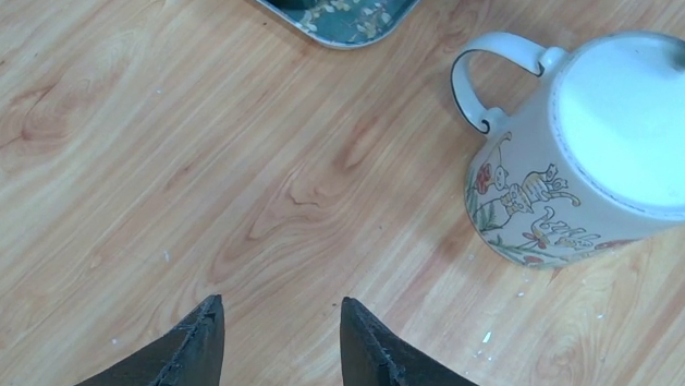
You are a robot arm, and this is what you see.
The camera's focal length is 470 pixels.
Question: How far across, left or right, is the mug from the jaws (metres)? Roughly is fine. Leave out the unit. Use signs: + is right.
Answer: 0.15

Question: With 0.04 m more along my pointing direction, would I still be short of the mug?
Answer: yes

Question: lateral offset of the floral tray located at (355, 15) from the end effector's fingertips. In metres, please. Roughly is fine. Leave out the unit. Use signs: + is right.
Answer: 0.05

Question: In this picture, how far from the camera is the floral tray (metres)? Roughly is fine. Leave out the unit.
Answer: 0.36

